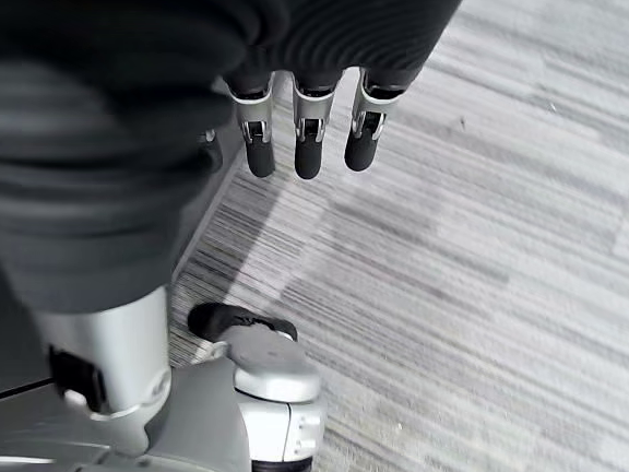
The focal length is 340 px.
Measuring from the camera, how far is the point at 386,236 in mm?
585

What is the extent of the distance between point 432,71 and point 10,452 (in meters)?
0.730

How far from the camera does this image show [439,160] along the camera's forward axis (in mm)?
616

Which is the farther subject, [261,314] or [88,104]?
[261,314]

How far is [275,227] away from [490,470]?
19.24 inches

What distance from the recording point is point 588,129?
626 mm

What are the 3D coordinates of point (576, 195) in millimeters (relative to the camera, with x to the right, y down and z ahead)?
(421, -65, 601)

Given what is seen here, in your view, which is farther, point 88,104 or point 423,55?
point 423,55

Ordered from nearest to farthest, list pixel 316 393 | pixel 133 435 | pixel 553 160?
pixel 133 435, pixel 316 393, pixel 553 160

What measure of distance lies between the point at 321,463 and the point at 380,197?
0.432 m

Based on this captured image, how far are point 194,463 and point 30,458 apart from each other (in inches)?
2.31

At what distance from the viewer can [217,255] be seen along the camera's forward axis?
579 mm

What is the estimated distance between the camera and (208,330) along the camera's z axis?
0.546 metres

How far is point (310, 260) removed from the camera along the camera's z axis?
0.576 m

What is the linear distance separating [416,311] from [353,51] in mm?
522

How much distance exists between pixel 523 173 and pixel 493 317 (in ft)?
0.805

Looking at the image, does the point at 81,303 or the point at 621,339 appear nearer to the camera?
the point at 81,303

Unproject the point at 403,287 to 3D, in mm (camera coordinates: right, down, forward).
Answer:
(142, 84, 566)

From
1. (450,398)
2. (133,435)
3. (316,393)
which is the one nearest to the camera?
(133,435)

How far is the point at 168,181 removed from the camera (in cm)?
5.9

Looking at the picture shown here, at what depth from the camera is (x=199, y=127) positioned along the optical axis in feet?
0.197

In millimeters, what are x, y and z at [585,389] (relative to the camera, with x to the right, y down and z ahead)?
(402, 229, 536)

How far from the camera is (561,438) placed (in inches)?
20.52
